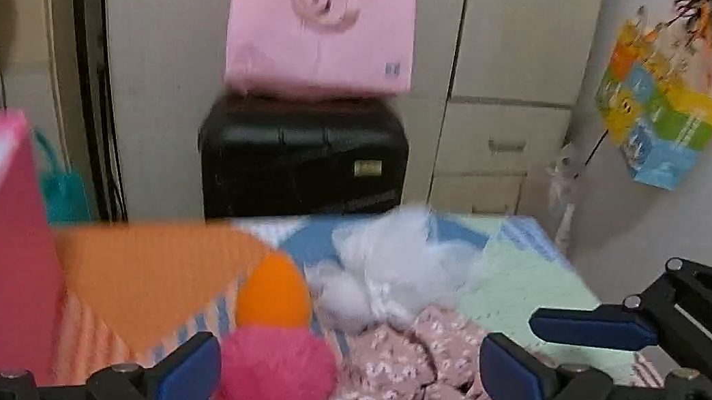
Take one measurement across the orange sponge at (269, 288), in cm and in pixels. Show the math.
Real span ≈ 3.5 cm
Edges: (239, 287), (309, 290)
Span in the image = sqrt((309 - 239)^2 + (290 - 287)^2) = 70 px
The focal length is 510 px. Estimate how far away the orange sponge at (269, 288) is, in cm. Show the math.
Depth = focal length * real span / span in the image = 510 * 3.5 / 70 = 25.5 cm
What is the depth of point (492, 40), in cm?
99.9
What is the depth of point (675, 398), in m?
0.076
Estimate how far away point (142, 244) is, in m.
0.320
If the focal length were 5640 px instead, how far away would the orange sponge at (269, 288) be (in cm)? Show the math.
Depth = focal length * real span / span in the image = 5640 * 3.5 / 70 = 282.0 cm
